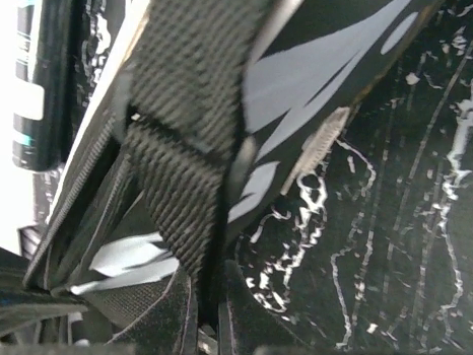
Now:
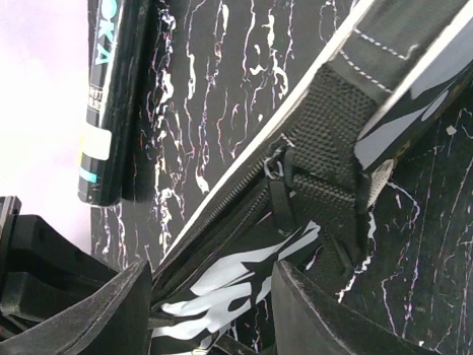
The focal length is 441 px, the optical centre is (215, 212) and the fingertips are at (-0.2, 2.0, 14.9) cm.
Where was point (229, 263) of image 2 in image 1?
[130, 244]
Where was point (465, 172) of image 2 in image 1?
[426, 130]
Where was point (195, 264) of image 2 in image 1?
[82, 247]
